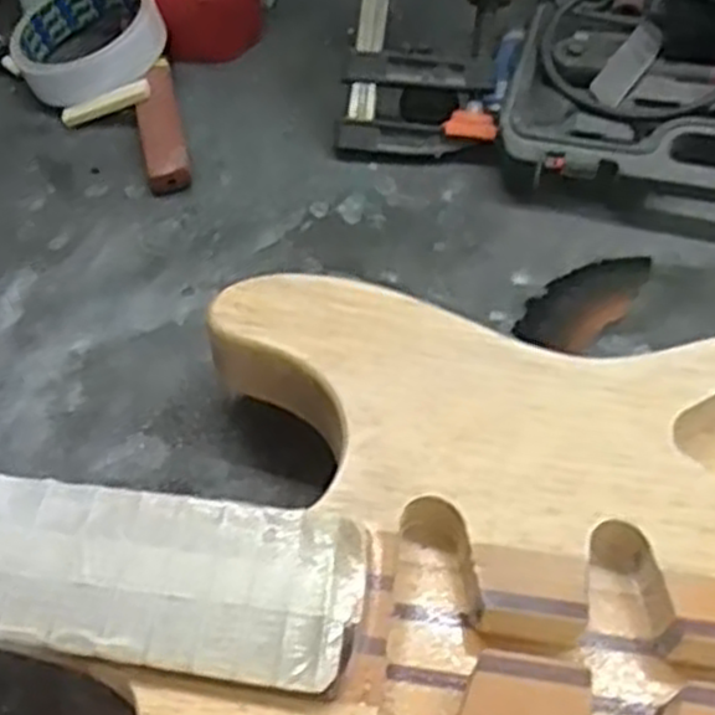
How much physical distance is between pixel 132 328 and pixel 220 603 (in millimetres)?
188

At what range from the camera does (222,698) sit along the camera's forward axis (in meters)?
0.271

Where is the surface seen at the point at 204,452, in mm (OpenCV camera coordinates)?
(-65, 40, 390)

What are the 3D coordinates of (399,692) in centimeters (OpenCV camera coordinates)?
(1.3, 10.6, 29.6)

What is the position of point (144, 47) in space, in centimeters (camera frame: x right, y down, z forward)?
(-11.8, -17.0, 51.6)

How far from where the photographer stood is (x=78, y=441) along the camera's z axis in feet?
1.291

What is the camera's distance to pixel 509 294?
442 mm

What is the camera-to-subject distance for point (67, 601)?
27.8 cm

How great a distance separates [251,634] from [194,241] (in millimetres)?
243

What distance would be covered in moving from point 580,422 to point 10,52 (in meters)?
0.402

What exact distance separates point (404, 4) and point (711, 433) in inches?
13.37

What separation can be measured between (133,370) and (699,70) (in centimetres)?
33.3

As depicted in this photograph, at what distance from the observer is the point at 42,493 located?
0.301 m

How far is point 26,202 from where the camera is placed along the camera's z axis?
0.482 m

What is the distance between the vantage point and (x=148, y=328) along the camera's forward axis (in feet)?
1.426

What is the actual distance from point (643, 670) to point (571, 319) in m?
0.173

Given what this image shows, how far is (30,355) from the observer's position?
0.423m

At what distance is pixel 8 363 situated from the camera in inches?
16.54
